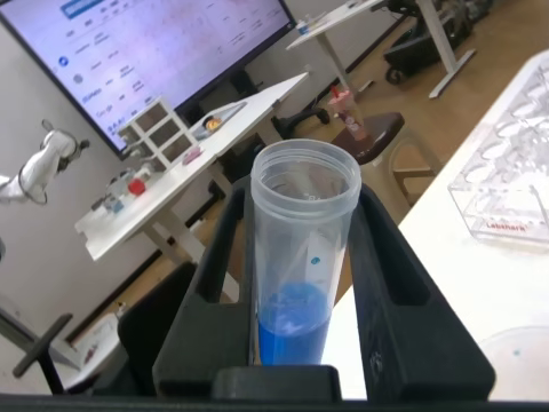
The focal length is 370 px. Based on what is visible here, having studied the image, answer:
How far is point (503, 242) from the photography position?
1.234ft

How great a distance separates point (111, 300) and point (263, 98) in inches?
84.98

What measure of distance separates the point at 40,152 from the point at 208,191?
2038mm

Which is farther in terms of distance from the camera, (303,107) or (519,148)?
(303,107)

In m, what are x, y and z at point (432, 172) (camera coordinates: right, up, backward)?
(0.659, 0.141, -1.548)

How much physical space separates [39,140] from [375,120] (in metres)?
2.45

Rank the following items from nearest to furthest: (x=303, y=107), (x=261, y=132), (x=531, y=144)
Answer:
(x=531, y=144)
(x=261, y=132)
(x=303, y=107)

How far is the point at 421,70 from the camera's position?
2.86m

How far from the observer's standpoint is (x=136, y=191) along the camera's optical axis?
1719 mm

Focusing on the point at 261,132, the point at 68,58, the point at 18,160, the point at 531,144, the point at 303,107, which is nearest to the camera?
the point at 531,144

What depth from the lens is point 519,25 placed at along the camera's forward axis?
8.103ft

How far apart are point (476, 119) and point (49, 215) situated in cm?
286.1

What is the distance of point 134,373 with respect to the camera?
2.455ft

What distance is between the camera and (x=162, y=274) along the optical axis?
277.2 centimetres

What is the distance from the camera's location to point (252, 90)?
10.458 feet

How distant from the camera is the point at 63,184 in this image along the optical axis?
271.9 centimetres

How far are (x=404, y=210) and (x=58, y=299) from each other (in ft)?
8.63

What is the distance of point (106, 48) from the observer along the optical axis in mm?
2513

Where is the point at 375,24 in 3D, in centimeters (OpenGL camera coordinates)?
(116.3, 208.7, -424.5)

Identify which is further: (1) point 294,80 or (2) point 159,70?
(2) point 159,70

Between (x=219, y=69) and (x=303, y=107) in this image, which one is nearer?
(x=219, y=69)

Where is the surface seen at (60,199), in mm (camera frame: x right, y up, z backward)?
(-1605, 48, -2712)

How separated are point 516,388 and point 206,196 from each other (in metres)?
3.23
